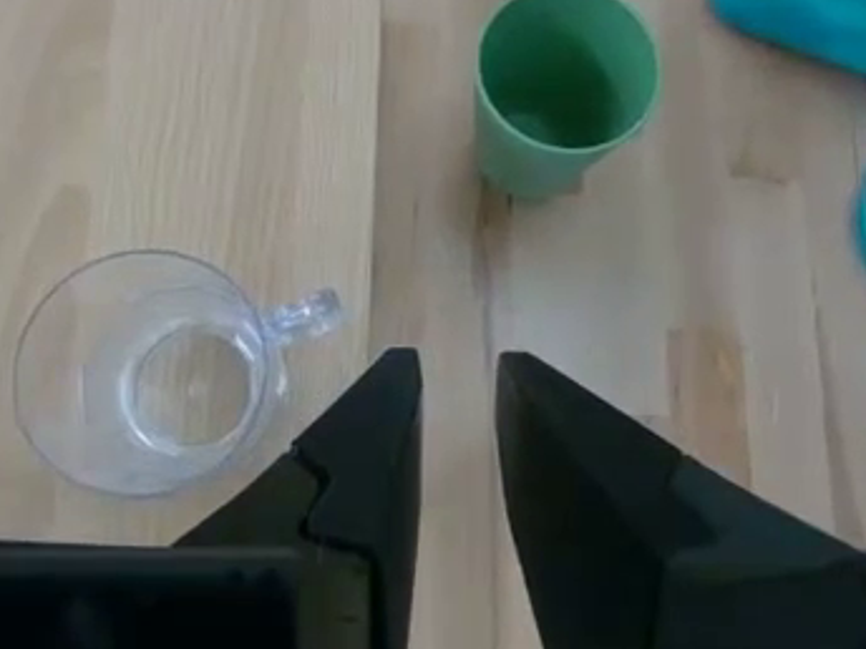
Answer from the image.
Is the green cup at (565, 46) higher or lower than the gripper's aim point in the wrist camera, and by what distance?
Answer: Looks like 0.3 in up.
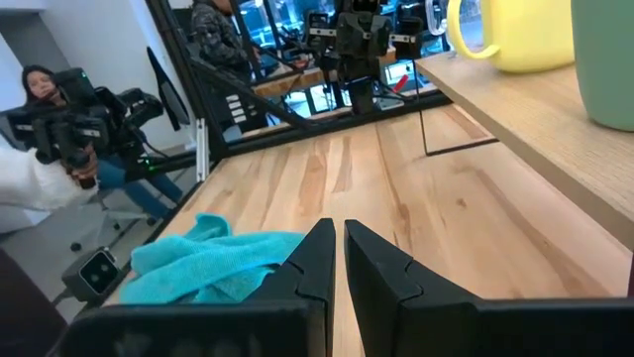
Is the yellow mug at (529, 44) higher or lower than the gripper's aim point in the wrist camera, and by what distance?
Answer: Looks like 2.6 in up.
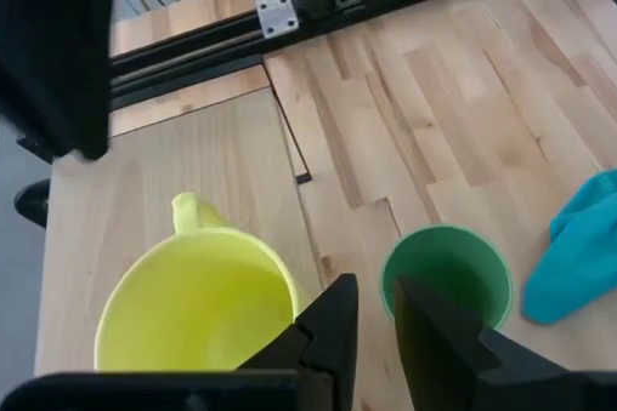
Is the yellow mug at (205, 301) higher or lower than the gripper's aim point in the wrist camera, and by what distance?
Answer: Looks like 2.1 in down.
